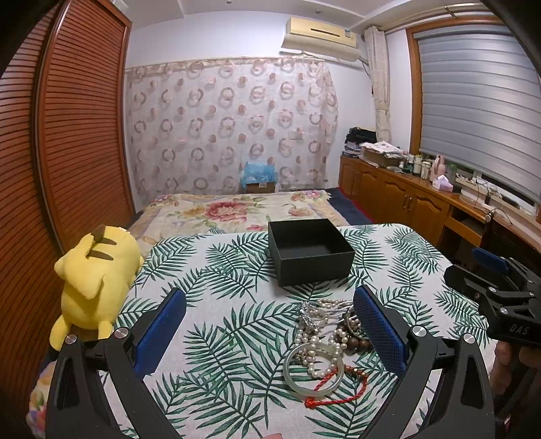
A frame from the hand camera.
The picture puts the spot at (151, 150) at a depth of 6.0 feet.
The distance from the camera to the spot at (396, 123) is 5.6 feet.
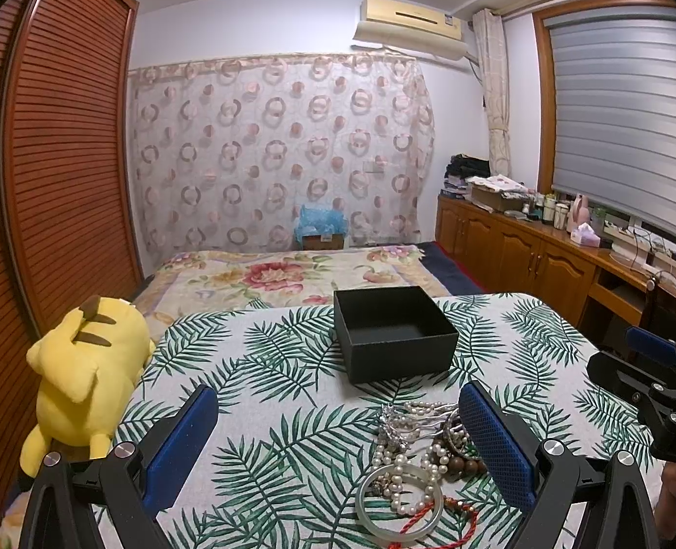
The picture puts the spot at (206, 457) at a depth of 0.7 feet.
The distance from the camera to the spot at (377, 241) is 7.7 feet.
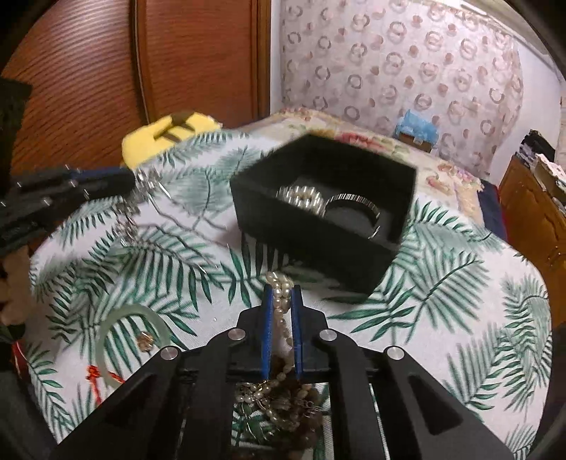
The picture puts the spot at (225, 293) at a depth of 0.5 feet.
The distance from the camera to the spot at (137, 366) is 0.4 feet.
